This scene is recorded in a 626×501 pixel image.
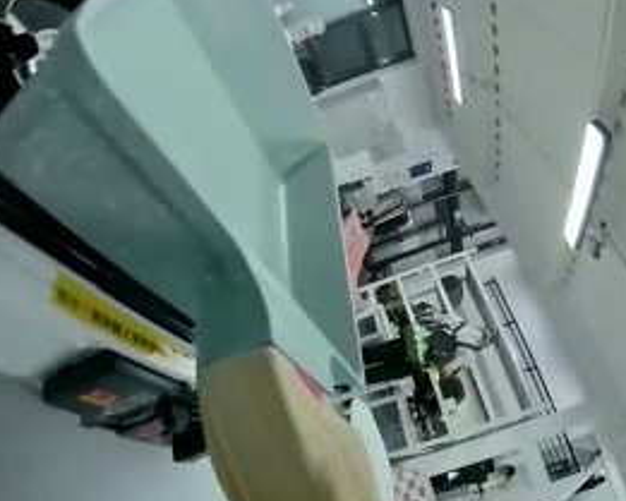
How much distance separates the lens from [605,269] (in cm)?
270.7

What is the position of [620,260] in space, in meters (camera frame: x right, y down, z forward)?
(2.516, -0.067, 2.429)

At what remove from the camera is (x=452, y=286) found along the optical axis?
12.792 ft

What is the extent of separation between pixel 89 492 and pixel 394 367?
2782mm

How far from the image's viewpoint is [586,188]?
2195mm

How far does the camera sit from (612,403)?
2.708 m

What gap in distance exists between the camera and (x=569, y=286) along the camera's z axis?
3.493 m

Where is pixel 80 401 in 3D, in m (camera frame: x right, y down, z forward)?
(-0.120, 0.069, 0.158)

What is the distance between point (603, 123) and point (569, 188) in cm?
128.6

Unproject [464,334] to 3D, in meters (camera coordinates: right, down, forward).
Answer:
(1.152, 0.607, 2.549)

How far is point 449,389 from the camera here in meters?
3.093

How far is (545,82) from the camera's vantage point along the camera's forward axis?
2.882 metres

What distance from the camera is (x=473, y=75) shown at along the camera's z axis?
416.4 centimetres

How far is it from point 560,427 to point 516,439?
1.583 feet

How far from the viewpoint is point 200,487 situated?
24.5 centimetres

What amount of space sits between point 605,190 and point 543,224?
1435mm

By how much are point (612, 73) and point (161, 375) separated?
9.226 feet

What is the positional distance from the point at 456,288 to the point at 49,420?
4117 mm
